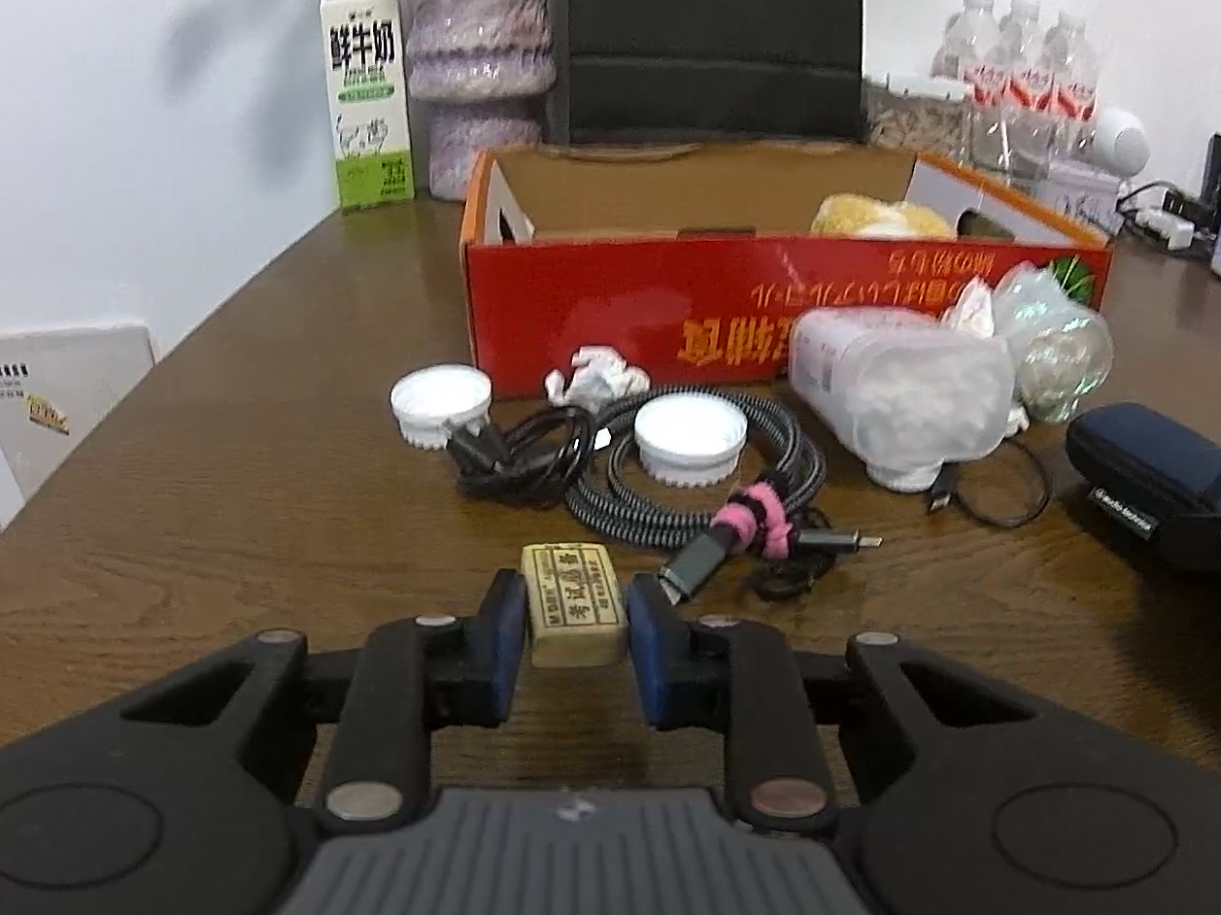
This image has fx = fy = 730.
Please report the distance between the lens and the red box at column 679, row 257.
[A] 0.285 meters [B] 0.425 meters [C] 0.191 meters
A
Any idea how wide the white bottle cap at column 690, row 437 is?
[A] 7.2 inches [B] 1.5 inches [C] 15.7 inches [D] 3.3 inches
B
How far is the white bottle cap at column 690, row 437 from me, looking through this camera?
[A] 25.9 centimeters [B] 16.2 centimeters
A
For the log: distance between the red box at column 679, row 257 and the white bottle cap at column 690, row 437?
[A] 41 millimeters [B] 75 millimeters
B
